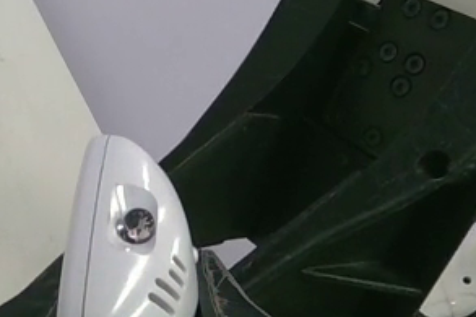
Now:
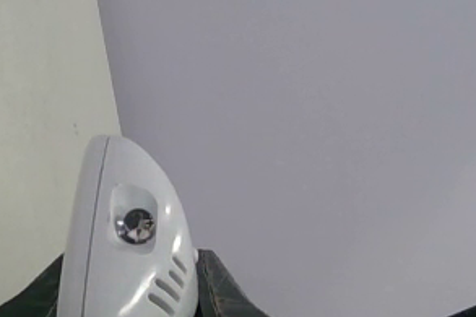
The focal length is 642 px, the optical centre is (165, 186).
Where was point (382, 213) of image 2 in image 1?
hidden
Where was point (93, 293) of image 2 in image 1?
moved
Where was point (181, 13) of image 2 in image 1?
out of view
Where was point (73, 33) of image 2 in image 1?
out of view
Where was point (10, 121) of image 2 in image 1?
out of view
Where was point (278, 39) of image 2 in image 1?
out of view
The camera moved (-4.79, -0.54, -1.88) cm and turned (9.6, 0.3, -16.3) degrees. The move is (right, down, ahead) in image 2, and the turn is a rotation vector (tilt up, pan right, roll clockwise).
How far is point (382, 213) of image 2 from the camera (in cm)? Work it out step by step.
Same point in image 1: hidden, so can't triangulate
Estimated depth: about 81.3 cm
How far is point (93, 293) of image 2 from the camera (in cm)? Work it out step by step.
Same point in image 1: it moved, so can't triangulate
Estimated depth: about 8.9 cm
